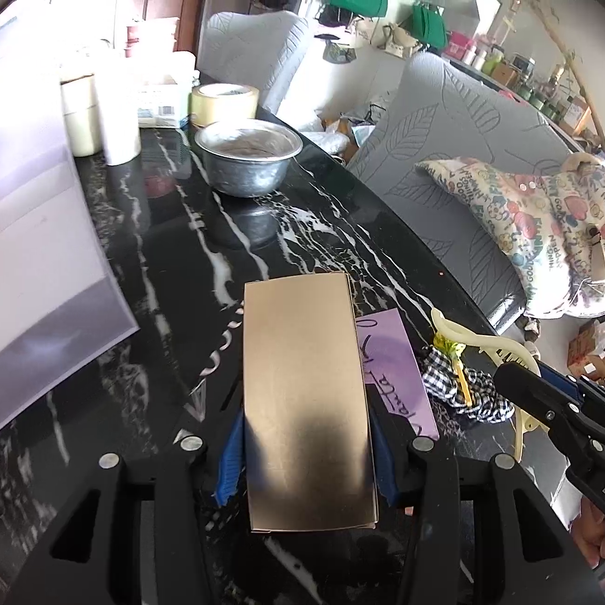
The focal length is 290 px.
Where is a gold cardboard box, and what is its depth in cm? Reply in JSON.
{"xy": [309, 452], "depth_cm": 8.9}
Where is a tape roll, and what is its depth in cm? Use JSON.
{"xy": [213, 101], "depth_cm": 29.7}
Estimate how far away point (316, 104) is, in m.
1.70
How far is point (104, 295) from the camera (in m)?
0.13
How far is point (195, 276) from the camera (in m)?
0.20
